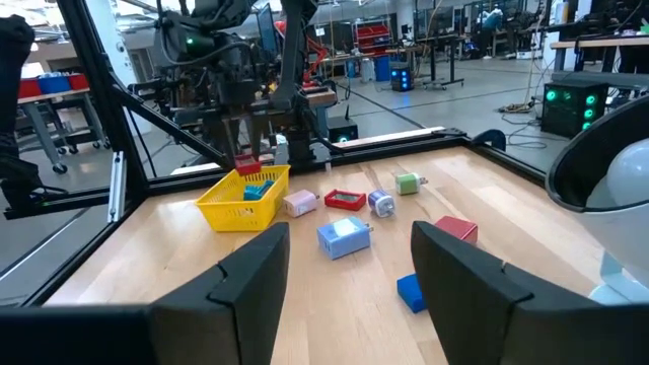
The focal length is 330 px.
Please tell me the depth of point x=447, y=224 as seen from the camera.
Around 0.401 meters.
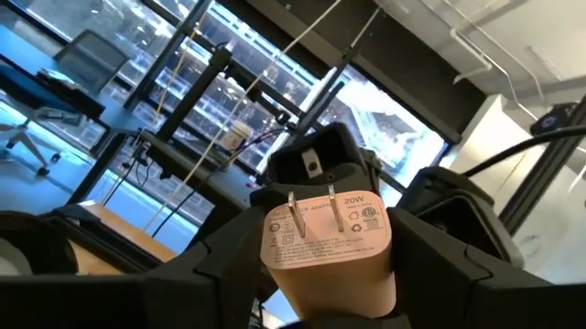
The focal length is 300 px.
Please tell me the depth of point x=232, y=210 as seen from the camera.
Around 0.961 meters.
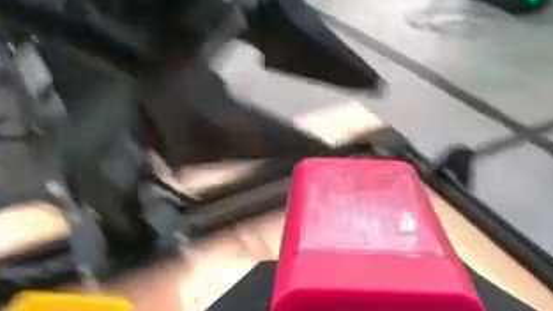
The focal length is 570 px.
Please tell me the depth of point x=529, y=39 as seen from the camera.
Around 3.071 meters.
